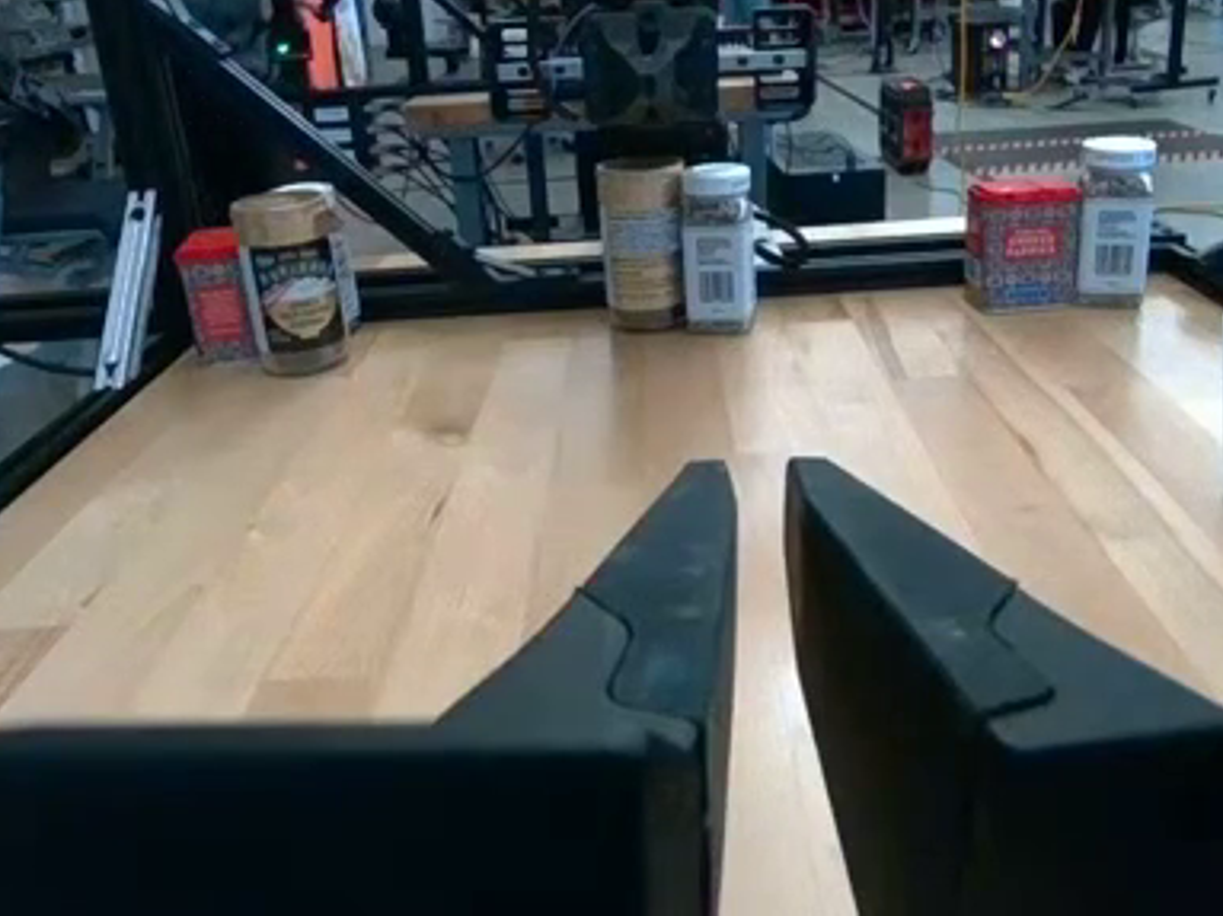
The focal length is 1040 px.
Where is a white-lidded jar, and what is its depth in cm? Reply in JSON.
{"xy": [1119, 199], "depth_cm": 66.7}
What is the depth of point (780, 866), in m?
0.289
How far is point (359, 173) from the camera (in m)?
0.746
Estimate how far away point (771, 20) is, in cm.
59.4
